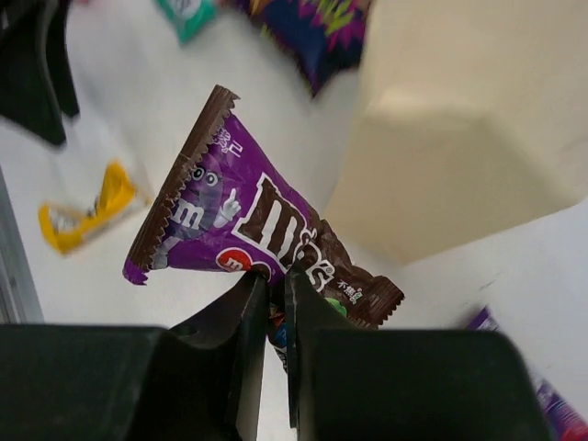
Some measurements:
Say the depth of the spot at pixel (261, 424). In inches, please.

about 14.7 in

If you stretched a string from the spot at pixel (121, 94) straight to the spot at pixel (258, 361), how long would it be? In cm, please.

about 45.4 cm

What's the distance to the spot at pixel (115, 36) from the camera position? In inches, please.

about 18.9 in

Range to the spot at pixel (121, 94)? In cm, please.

about 46.0 cm

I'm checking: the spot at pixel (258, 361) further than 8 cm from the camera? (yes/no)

yes

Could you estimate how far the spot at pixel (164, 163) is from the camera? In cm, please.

about 43.9 cm

